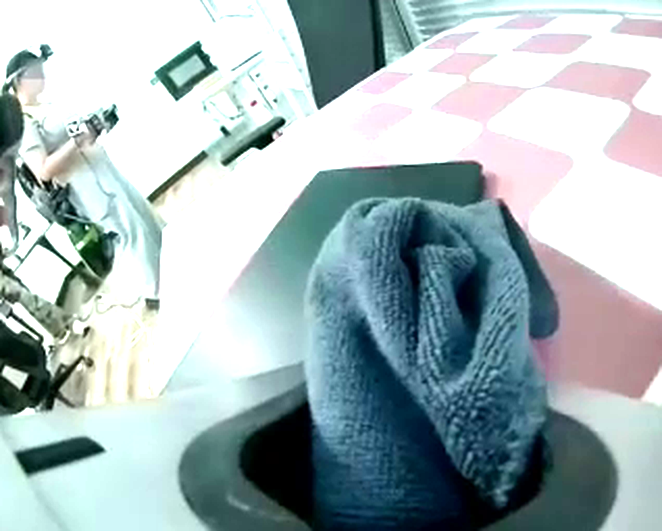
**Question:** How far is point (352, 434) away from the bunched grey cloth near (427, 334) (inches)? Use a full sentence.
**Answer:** The actual distance between point (352, 434) and the bunched grey cloth near (427, 334) is close to 1.2 inches.

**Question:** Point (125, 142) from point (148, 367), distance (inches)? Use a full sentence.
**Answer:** The real-world distance between point (125, 142) and point (148, 367) is approximately 101.1 inches.

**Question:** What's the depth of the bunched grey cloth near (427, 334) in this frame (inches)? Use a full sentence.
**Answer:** The distance from the camera to the bunched grey cloth near (427, 334) is 2.8 inches.

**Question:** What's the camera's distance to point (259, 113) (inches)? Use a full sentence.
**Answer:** The distance from the camera to point (259, 113) is 51.4 inches.

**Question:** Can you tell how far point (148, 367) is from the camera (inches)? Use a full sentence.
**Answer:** From the viewpoint of this photo, point (148, 367) is 65.7 inches away.

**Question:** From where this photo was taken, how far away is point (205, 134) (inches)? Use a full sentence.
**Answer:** Measured from the camera, point (205, 134) is 129.9 inches away.

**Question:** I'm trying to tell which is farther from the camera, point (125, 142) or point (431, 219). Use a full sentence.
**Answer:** Of the pair point (125, 142) and point (431, 219), the one farther out is point (125, 142).

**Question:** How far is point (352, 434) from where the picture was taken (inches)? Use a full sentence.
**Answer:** Relative to the camera, point (352, 434) sits at a depth of 2.8 inches.

